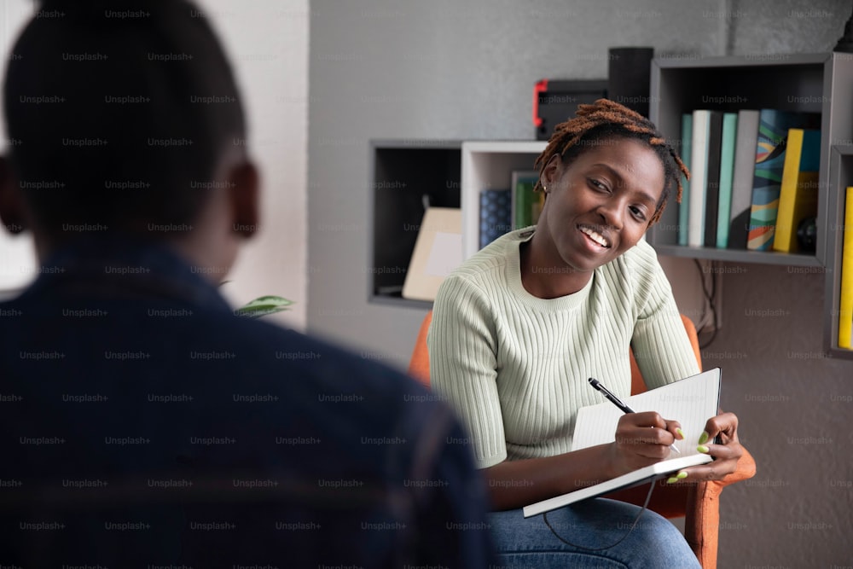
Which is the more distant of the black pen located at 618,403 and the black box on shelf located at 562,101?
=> the black box on shelf
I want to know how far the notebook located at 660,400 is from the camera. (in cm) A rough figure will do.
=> 194 cm
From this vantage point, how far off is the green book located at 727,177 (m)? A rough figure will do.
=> 2.38 m
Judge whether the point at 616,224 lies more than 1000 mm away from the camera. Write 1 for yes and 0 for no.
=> 1
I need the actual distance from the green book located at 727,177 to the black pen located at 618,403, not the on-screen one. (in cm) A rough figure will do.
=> 66 cm
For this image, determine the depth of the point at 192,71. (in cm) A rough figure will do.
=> 105 cm
